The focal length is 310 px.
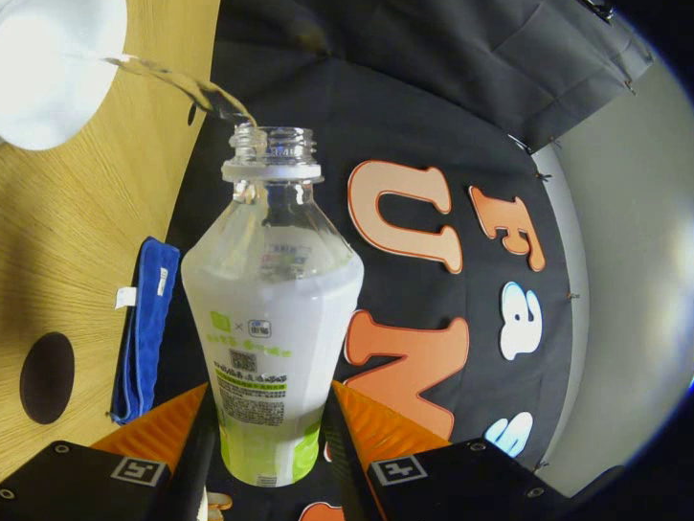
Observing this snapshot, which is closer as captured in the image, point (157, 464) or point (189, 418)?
point (157, 464)

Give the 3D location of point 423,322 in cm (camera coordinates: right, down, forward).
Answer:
(16.4, 14.3, 61.6)

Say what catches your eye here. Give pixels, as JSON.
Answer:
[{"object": "blue towel", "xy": [142, 329]}, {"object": "teacup", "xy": [50, 55]}, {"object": "coaster", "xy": [47, 375]}, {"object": "clear water bottle", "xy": [273, 301]}]

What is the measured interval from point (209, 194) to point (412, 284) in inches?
18.13

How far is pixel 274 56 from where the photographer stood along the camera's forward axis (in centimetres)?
58.7

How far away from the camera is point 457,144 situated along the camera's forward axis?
787 millimetres

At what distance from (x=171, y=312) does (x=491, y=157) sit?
100.0 cm

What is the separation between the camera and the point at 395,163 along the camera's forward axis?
0.678 metres

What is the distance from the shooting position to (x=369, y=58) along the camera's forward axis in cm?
67.6

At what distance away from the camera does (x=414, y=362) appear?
576mm

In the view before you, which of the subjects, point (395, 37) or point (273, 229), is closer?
point (273, 229)

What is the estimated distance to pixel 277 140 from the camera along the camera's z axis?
0.271ft

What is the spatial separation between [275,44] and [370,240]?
0.618 meters

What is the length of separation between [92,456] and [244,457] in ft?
0.267

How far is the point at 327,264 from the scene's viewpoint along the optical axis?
0.284ft

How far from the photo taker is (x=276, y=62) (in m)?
0.589

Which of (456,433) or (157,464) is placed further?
(456,433)

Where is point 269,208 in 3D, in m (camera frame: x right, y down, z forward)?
(-0.023, -0.018, 0.088)
